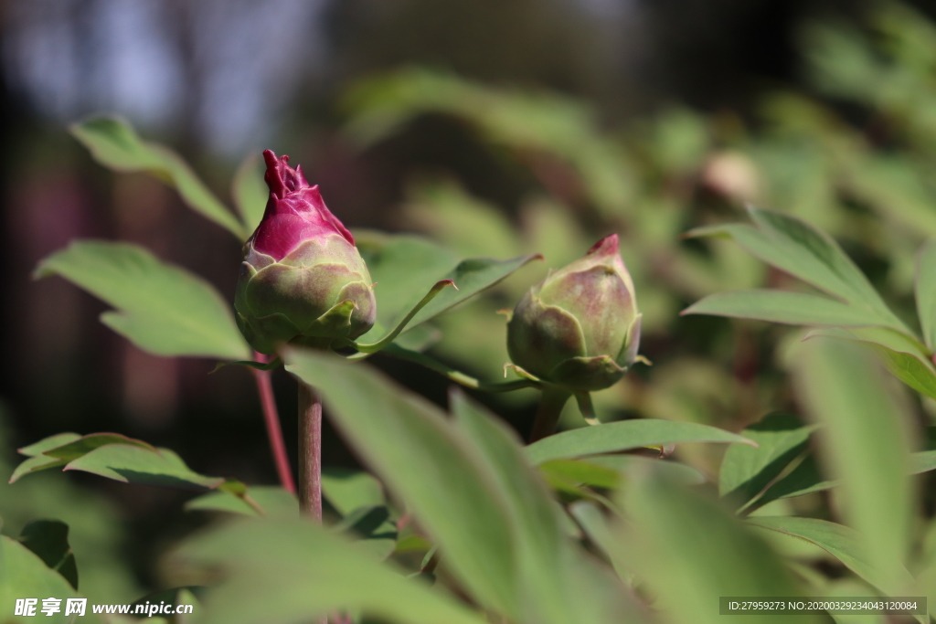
Q: Hey, how wide's the peony bud near [302, 269], in millimetres?
A: 36 mm wide.
Q: Which is the closer of the two, the dark green leaf near [862, 447] or the pale green leaf near [624, 438]?
A: The dark green leaf, I think.
Q: So how long's the peony bud near [302, 269], in millimetres?
A: My estimate is 54 mm.
